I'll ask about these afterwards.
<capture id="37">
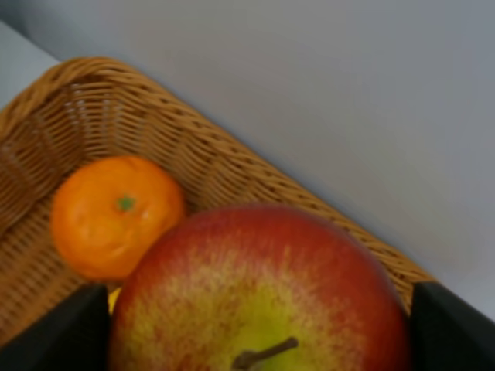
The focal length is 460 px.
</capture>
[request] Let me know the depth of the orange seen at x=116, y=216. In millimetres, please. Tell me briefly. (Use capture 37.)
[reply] Close to 249 mm.
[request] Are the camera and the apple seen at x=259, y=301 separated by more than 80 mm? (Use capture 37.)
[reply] Yes
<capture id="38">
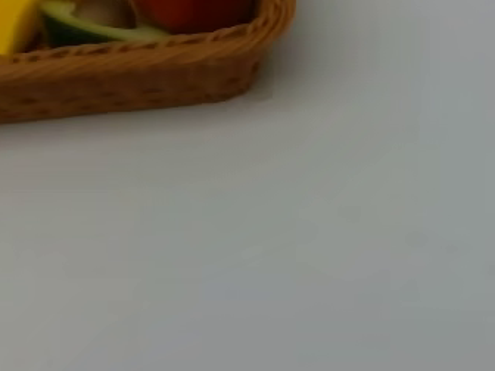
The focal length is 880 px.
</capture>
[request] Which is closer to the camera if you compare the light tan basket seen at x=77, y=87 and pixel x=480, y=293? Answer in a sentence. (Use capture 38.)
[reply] Pixel x=480, y=293 is nearer the lens.
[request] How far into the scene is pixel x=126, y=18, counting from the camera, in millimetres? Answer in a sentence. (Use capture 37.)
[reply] I'd estimate 272 mm.
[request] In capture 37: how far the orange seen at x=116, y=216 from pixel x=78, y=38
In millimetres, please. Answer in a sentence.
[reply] I'd say 142 mm.
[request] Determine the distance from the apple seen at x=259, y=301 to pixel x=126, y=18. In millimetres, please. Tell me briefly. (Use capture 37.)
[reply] Around 224 mm, point to point.
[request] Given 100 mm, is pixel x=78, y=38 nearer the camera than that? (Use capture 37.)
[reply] No
